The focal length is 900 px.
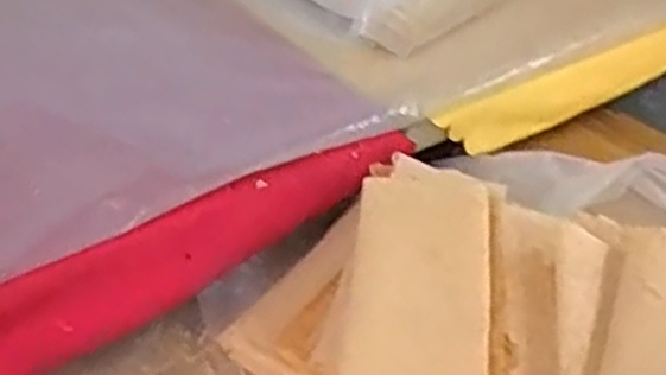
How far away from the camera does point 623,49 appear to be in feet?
3.671

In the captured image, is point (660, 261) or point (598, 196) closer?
point (660, 261)

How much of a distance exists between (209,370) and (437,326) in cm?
21.4

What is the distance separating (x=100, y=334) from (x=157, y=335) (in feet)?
0.254

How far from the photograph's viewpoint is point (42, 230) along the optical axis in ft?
2.313

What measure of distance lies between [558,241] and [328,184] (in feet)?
0.678

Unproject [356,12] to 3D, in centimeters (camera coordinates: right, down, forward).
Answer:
(2.6, -19.9, 102.7)

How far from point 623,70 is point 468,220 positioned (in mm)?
481

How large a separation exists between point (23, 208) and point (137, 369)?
0.563 ft

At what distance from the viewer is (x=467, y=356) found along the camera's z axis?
67.6 centimetres

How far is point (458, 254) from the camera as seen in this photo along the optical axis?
73.7 cm

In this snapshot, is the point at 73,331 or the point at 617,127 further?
the point at 617,127

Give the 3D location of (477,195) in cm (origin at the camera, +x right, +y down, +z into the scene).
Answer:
(11.9, 0.5, 79.5)

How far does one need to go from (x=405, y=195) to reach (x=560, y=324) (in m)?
0.155

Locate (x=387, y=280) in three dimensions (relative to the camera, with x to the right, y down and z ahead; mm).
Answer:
(40, 71, 722)

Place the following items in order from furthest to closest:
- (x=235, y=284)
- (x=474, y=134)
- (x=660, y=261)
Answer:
(x=474, y=134), (x=235, y=284), (x=660, y=261)

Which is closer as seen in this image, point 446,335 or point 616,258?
point 446,335

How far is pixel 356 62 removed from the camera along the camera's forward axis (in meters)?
1.013

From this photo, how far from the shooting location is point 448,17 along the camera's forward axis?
106.7 centimetres

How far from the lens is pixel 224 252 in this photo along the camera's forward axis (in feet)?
2.588

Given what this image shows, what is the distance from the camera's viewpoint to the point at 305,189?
846 millimetres

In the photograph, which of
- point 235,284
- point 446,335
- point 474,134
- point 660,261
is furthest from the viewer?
point 474,134

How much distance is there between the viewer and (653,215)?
1020 millimetres
